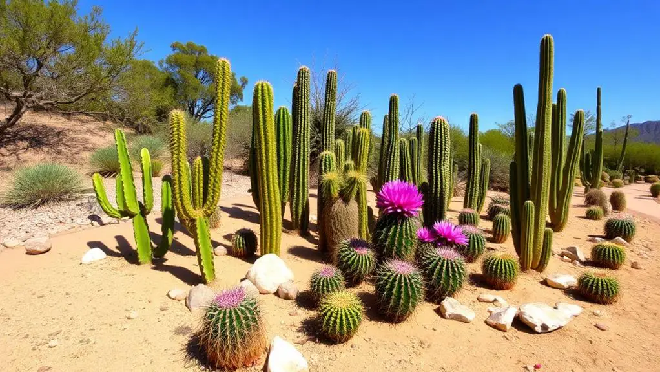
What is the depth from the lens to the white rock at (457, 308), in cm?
371.7
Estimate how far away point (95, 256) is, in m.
4.750
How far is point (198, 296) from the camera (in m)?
3.691
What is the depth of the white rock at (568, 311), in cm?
390.0
